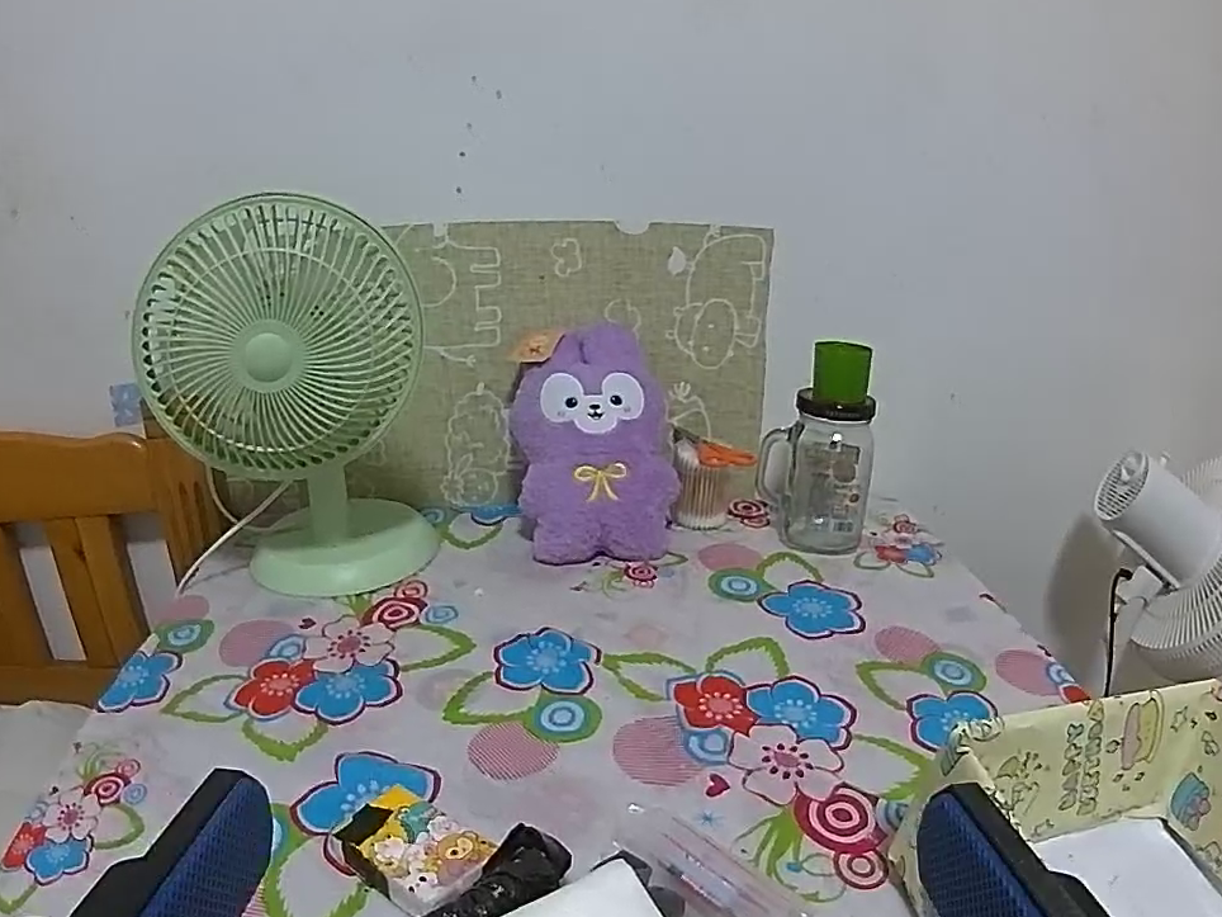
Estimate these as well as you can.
Would the green fan be in the half of this photo touching the neighbouring image if the neighbour went on the right? Format: JSON
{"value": "no"}
In which direction, rightward or leftward from the camera, would a sideways sweep of the green fan bring it into contact with the purple plush? Format: JSON
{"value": "rightward"}
Pushing a blind up over this picture from the bottom, which disappears first: the green fan or the purple plush? Format: JSON
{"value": "the purple plush"}
If a printer prints this photo starting from its bottom edge, which of the green fan or the purple plush gets printed first? Format: JSON
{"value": "the purple plush"}
